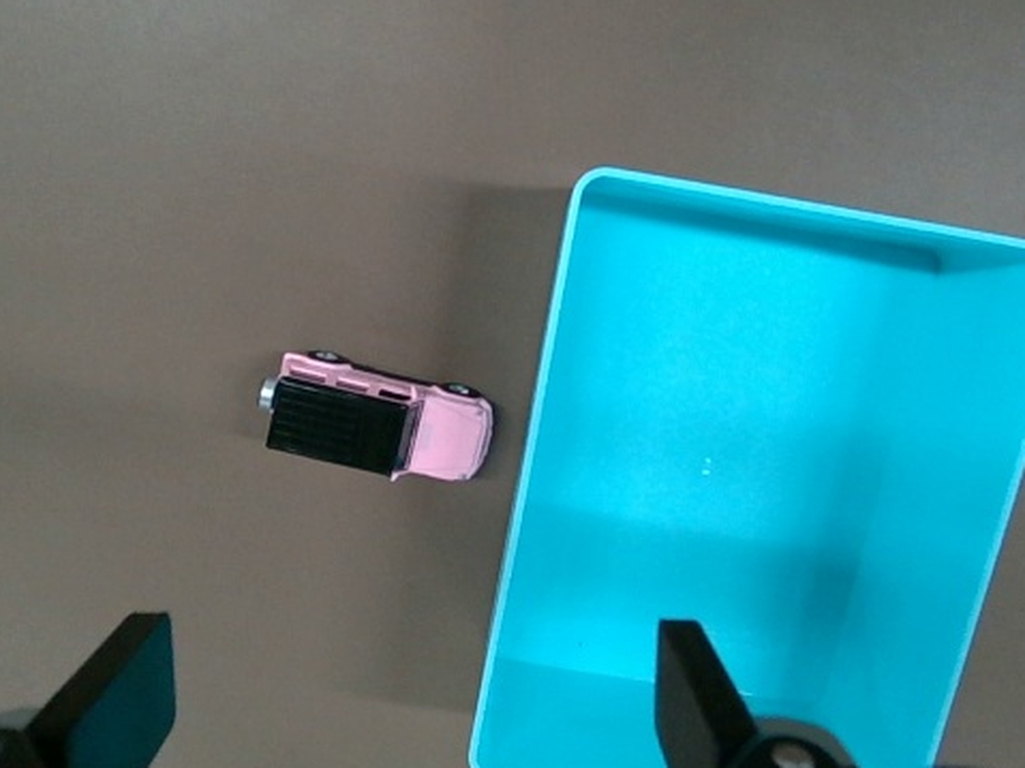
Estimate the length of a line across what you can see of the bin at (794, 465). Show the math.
True span ≈ 24.6 cm
Opposite edges: (522, 468), (997, 555)
Apparent span = √((997 - 522)² + (555 - 468)²) = 483 px
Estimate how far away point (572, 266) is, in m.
0.474
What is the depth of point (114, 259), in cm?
47.4
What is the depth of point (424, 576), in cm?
50.9
